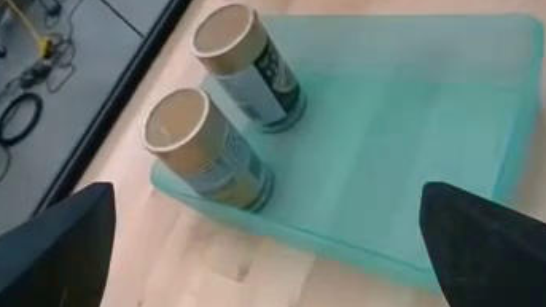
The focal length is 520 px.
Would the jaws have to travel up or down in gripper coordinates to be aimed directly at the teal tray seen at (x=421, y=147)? down
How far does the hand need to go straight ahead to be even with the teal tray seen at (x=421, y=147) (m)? 0.264
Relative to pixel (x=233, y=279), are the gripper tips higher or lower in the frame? higher
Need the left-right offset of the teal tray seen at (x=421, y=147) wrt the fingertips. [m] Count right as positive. 0.145
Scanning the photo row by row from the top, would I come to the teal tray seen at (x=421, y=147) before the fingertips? yes
